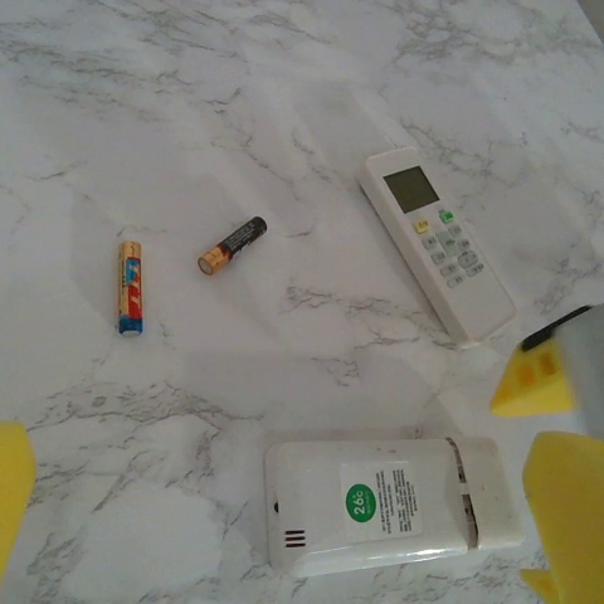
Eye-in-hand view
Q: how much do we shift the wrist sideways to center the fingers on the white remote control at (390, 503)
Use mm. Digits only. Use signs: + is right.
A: 49
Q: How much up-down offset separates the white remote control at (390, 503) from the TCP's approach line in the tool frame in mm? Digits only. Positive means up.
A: -114
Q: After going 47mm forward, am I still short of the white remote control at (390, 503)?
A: yes
